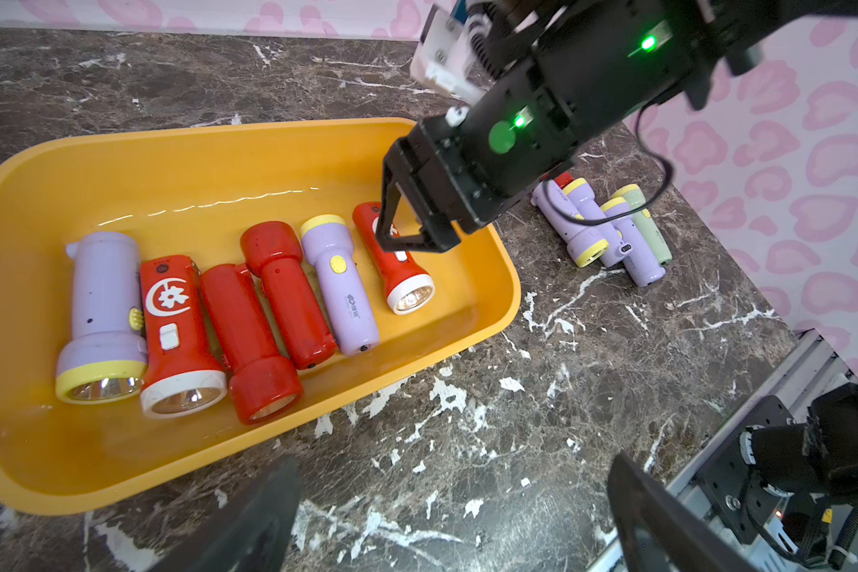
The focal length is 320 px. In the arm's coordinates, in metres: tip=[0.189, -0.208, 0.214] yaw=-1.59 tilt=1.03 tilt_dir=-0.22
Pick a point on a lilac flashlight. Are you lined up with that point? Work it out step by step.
Lilac flashlight: pixel (325, 237)
Where the gripper would land, going straight down: (374, 483)
Gap right in the picture ≈ -0.069 m
Gap up in the picture ≈ 0.181 m
Picture right, in the arm's axes = (cos(yaw), sin(yaw)) = (cos(-1.59), sin(-1.59)) = (-0.019, -1.000)
Picture up, in the arm's axes = (-sin(yaw), cos(yaw)) = (1.000, -0.019)
Move = gap right · picture right + gap up · picture up = -0.069 · (-0.019, -1.000) + 0.181 · (1.000, -0.019) = (0.182, 0.066) m
Target = tip + move = (0.189, -0.208) + (0.182, 0.066) = (0.371, -0.142) m
Length of the move = √(0.182² + 0.066²) = 0.194 m
Lined up (within 0.02 m)? 0.194 ≥ 0.02, so no
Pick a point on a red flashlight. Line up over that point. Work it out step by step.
Red flashlight: pixel (271, 245)
Where the gripper would land, going straight down: (374, 483)
Gap right in the picture ≈ -0.110 m
Gap up in the picture ≈ 0.163 m
Picture right, in the arm's axes = (cos(yaw), sin(yaw)) = (cos(-1.59), sin(-1.59)) = (-0.019, -1.000)
Picture up, in the arm's axes = (-sin(yaw), cos(yaw)) = (1.000, -0.019)
Move = gap right · picture right + gap up · picture up = -0.110 · (-0.019, -1.000) + 0.163 · (1.000, -0.019) = (0.165, 0.107) m
Target = tip + move = (0.189, -0.208) + (0.165, 0.107) = (0.354, -0.101) m
Length of the move = √(0.165² + 0.107²) = 0.197 m
Lined up before moving (within 0.02 m)? 0.197 ≥ 0.02, so no
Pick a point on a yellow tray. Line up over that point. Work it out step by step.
Yellow tray: pixel (181, 187)
Where the gripper would land, going straight down: (374, 483)
Gap right in the picture ≈ -0.202 m
Gap up in the picture ≈ 0.219 m
Picture right, in the arm's axes = (cos(yaw), sin(yaw)) = (cos(-1.59), sin(-1.59)) = (-0.019, -1.000)
Picture up, in the arm's axes = (-sin(yaw), cos(yaw)) = (1.000, -0.019)
Move = gap right · picture right + gap up · picture up = -0.202 · (-0.019, -1.000) + 0.219 · (1.000, -0.019) = (0.223, 0.198) m
Target = tip + move = (0.189, -0.208) + (0.223, 0.198) = (0.412, -0.010) m
Length of the move = √(0.223² + 0.198²) = 0.298 m
Lined up before moving (within 0.02 m)? 0.298 ≥ 0.02, so no
